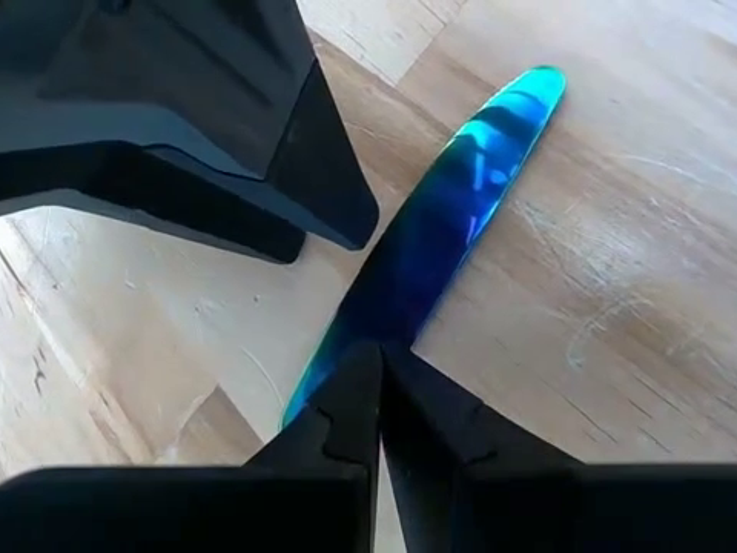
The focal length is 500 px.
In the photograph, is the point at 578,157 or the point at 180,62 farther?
the point at 578,157

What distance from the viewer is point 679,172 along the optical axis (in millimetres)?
102

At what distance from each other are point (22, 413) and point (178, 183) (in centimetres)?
11.9

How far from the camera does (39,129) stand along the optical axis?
63mm

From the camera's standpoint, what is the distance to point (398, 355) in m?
0.095

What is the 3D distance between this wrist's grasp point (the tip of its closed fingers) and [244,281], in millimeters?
50

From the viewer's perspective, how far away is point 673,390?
9.7 cm

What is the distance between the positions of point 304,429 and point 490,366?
0.057 metres

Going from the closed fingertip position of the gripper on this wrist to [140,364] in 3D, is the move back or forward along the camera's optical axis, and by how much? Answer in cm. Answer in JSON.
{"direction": "forward", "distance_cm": 3.8}

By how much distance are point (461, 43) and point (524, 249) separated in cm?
5.3

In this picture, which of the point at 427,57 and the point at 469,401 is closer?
the point at 469,401

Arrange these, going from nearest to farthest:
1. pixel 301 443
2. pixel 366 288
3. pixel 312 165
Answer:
pixel 301 443
pixel 312 165
pixel 366 288

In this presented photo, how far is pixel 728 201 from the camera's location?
0.321 ft

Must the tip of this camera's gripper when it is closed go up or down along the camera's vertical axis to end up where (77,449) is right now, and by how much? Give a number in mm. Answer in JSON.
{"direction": "down", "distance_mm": 37}

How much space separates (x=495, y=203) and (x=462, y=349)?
0.108 ft

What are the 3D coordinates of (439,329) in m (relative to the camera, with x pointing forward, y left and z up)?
(0.115, -0.016, -0.012)

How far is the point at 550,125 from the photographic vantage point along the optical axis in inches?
4.40

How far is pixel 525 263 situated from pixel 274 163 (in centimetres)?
5.9

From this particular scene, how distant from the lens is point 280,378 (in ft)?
0.424

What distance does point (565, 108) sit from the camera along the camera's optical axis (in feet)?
0.364

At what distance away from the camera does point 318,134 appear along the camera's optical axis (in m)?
0.093

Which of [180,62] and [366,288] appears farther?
[366,288]

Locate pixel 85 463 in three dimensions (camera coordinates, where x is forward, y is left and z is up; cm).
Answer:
(15.2, 9.0, -6.0)

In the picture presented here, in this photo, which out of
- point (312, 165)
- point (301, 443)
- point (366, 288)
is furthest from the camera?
point (366, 288)

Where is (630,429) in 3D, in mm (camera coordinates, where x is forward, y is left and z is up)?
(99, -51, -30)

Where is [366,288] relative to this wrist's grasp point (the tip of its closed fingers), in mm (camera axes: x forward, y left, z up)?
(7, 4, 16)

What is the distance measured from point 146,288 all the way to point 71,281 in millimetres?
35
